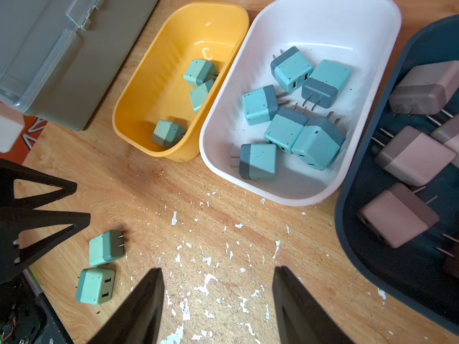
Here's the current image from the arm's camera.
the yellow tray located at (x=203, y=31) left or right of hand	left
the dark blue tray located at (x=404, y=270) left or right of hand	right
the white tray located at (x=345, y=31) left or right of hand	right
the teal plug located at (x=96, y=280) left or right of hand	left
